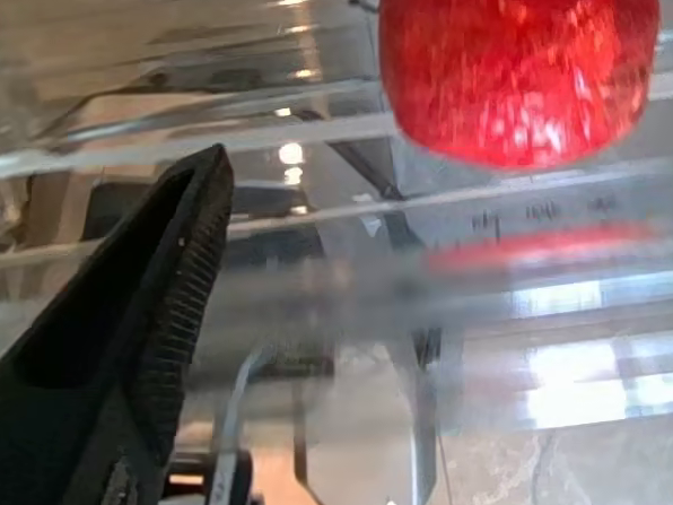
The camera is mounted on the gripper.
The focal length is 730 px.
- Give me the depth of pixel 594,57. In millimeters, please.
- 165 mm
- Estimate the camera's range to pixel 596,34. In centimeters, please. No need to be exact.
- 16 cm
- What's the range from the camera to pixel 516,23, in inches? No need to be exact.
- 6 in
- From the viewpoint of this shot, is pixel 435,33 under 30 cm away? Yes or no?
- Yes
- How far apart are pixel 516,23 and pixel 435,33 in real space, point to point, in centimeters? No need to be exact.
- 2 cm
